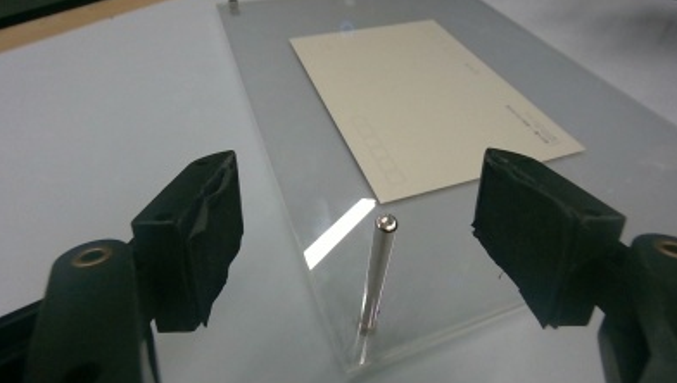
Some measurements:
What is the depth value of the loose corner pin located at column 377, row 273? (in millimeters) 112
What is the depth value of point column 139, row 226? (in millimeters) 71
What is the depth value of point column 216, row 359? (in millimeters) 135
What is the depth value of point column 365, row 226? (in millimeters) 177
